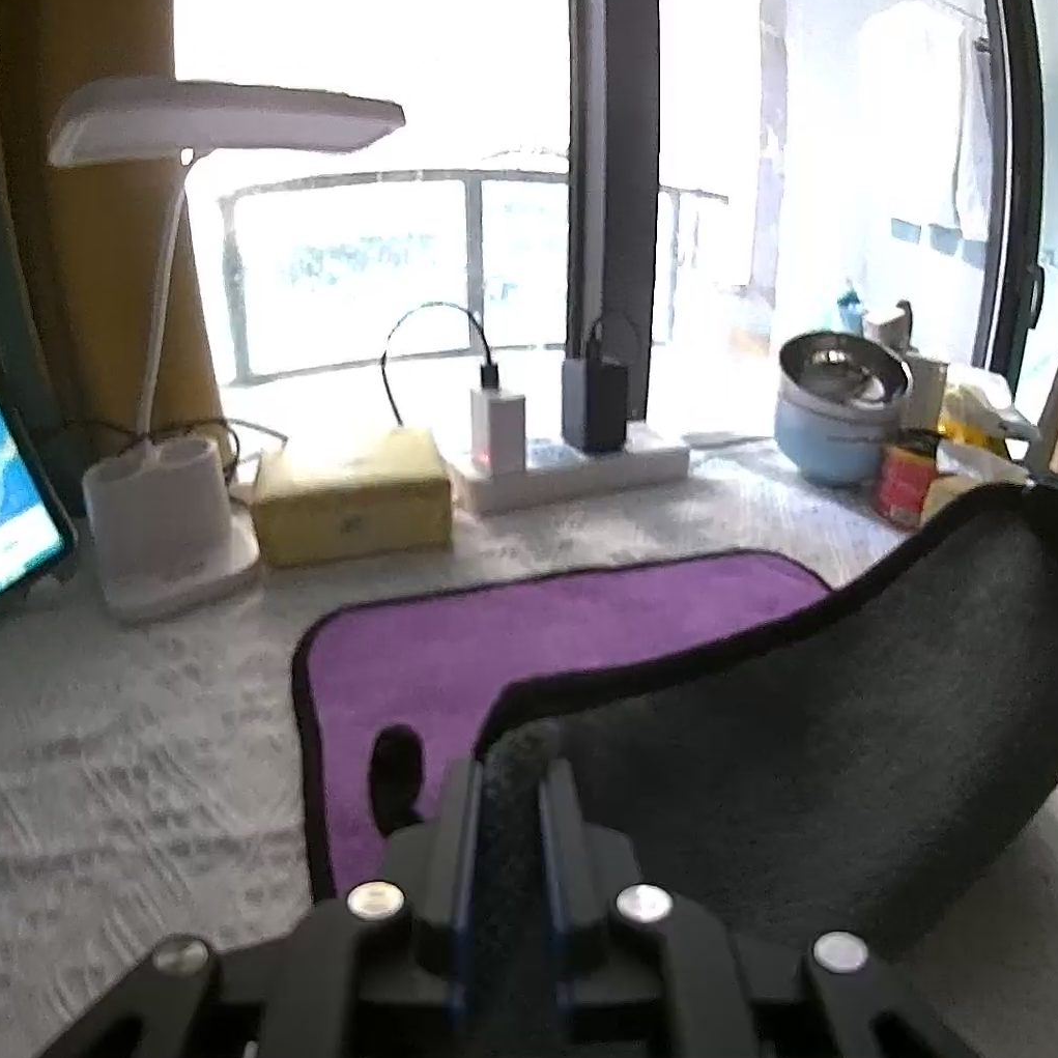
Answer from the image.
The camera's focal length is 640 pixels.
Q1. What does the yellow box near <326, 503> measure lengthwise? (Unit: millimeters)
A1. 117mm

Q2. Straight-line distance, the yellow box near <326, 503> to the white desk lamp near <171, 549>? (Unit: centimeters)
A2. 11cm

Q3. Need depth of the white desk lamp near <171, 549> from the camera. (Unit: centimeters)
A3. 35cm

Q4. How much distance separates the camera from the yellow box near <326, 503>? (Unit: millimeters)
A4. 355mm

